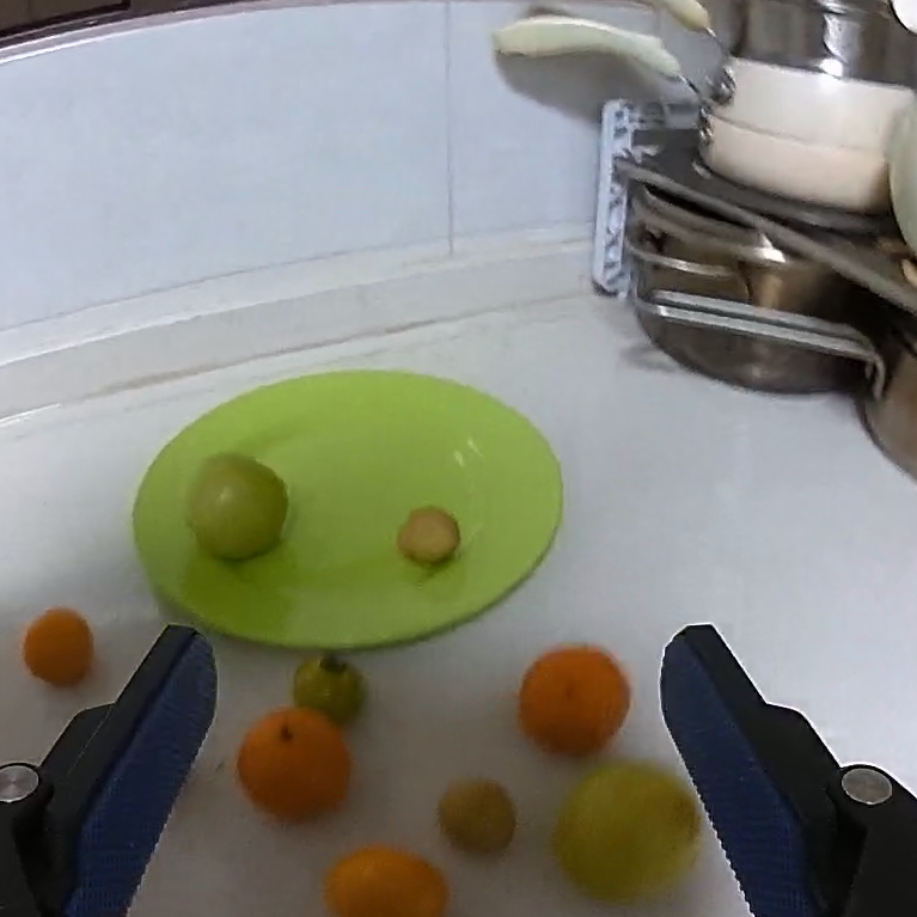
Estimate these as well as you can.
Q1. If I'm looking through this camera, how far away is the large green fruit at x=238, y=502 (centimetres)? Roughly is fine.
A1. 33 centimetres

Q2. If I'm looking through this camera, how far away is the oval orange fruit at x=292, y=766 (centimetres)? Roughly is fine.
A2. 22 centimetres

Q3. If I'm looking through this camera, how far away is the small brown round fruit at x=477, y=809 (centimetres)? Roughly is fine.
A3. 22 centimetres

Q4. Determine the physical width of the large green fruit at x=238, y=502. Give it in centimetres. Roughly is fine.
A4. 5 centimetres

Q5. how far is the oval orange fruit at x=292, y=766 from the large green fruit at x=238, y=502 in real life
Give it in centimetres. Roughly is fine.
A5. 14 centimetres

